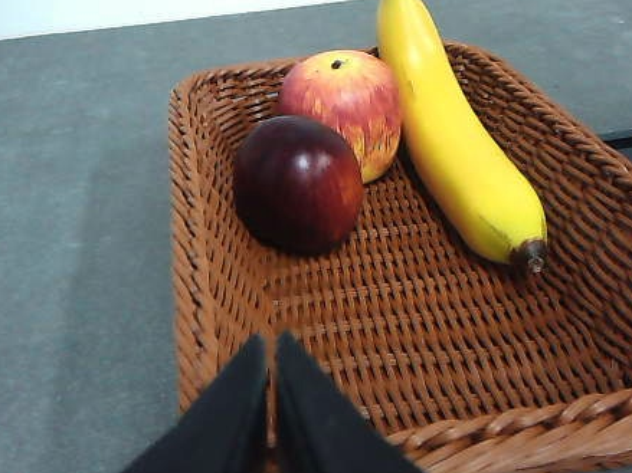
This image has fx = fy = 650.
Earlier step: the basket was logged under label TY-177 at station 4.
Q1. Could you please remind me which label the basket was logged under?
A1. The basket was logged under label TY-177.

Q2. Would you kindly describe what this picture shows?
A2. A brown woven basket on a grey surface holds a yellow banana, a red and yellow fruit and a dark red fruit, with black gripper fingers at the bottom edge.

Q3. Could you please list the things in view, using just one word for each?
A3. Basket, banana, fruit, gripper

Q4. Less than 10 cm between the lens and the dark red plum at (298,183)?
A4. No.

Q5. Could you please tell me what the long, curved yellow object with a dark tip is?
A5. It looks like a banana.

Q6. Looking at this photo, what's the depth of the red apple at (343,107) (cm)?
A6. 33.7 cm.

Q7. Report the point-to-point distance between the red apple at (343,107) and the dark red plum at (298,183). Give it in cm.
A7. 6.3 cm.

